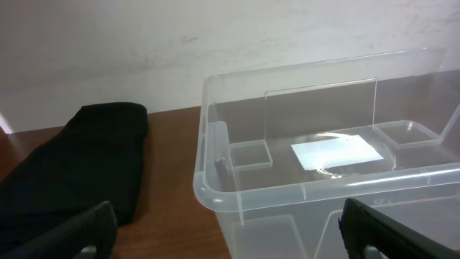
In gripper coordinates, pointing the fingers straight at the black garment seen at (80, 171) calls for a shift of 22.7 centimeters to the left and 13.8 centimeters down.
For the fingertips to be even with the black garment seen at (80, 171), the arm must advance 21.6 centimeters.
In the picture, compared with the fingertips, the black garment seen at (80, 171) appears higher.
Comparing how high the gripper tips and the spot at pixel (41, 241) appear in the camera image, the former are higher.
